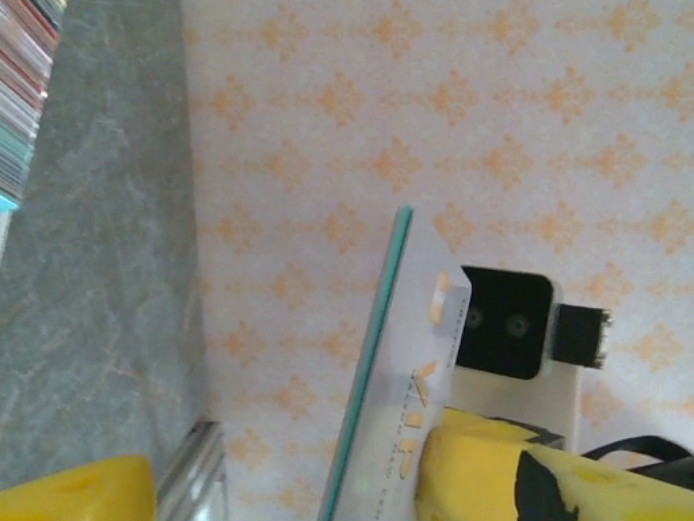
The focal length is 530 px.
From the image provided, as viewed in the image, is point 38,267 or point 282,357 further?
point 282,357

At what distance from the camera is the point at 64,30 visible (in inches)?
13.15

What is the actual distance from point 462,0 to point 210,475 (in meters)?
0.61

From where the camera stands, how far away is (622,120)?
0.59m

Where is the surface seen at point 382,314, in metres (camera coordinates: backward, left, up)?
(-0.091, -0.006, -0.009)

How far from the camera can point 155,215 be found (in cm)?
47.5

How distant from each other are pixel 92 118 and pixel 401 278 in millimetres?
347

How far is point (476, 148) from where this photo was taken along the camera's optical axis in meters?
0.60

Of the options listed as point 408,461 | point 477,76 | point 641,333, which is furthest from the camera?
point 641,333

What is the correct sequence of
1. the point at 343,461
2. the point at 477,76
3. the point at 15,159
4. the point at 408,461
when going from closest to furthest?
the point at 343,461
the point at 408,461
the point at 15,159
the point at 477,76

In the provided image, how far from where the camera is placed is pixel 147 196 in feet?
1.49

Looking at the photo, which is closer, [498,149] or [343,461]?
[343,461]

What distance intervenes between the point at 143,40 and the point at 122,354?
26.2 cm

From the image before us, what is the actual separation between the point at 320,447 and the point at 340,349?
0.440 ft

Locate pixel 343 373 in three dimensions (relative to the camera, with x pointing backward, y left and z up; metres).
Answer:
(-0.652, 0.004, -0.139)

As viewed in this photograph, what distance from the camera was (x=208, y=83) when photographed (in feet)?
1.97

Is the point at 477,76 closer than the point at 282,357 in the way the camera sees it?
Yes

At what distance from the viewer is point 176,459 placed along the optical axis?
55.1 cm

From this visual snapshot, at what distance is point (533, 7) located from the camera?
0.57m

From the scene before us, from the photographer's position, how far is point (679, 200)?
59.8 cm

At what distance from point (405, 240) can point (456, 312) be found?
47 millimetres

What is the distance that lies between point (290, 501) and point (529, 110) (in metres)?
0.56

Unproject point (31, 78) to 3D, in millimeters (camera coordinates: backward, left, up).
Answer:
(-214, 128, 74)
